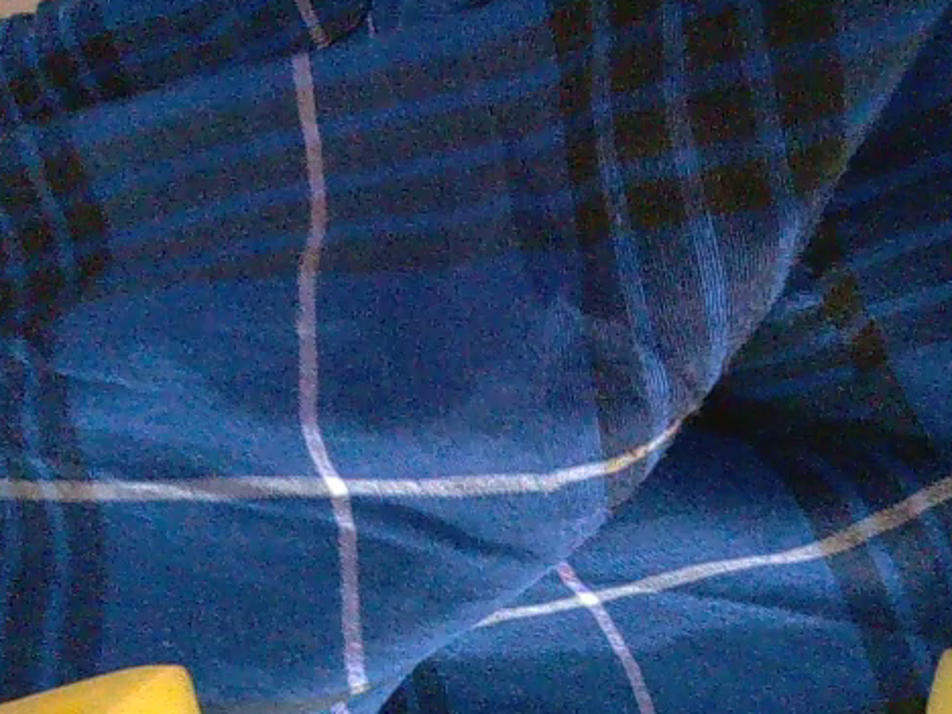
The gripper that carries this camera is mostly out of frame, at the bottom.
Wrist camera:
Input: Up or down, in the image from the gripper's camera, to point the fingers at the blue plaid located at (503, 304)?
Output: up
Input: how far do I still have to push forward to be even with the blue plaid located at (503, 304)
[inches] Digits only.
Output: 1.9
Input: How far across, left or right, is the blue plaid located at (503, 304) from the jaws, in inches? Digits only. Positive means right.
Output: -0.3
